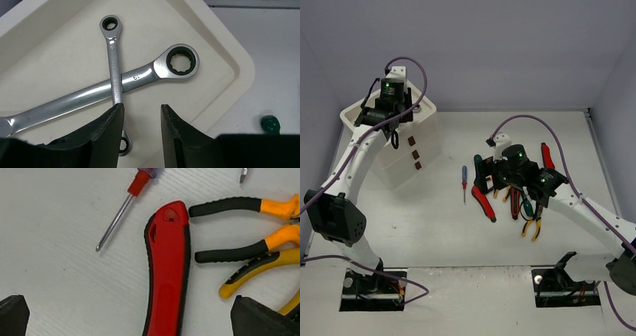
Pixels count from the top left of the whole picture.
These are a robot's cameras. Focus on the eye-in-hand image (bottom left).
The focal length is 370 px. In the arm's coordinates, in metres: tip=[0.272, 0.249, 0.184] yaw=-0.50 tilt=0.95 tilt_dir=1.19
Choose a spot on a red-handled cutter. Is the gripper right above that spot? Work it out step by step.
Red-handled cutter: at (166, 285)
Spot straight below the gripper: (164, 293)
Error right in the image ≈ 0.002 m
Error up in the image ≈ 0.006 m
Image right, in the arm's axes = (cos(yaw), sin(yaw)) = (cos(-0.50), sin(-0.50)) = (0.878, -0.479)
Image up, in the arm's axes = (-sin(yaw), cos(yaw)) = (0.479, 0.878)
Move = error right × image right + error up × image up = 0.002 × (0.878, -0.479) + 0.006 × (0.479, 0.878) = (0.005, 0.004) m
Target = tip + move = (0.272, 0.249) + (0.005, 0.004) = (0.277, 0.253) m
Length of the move = √(0.005² + 0.004²) = 0.006 m
Lined up (within 0.02 m)? 0.006 < 0.02, so yes
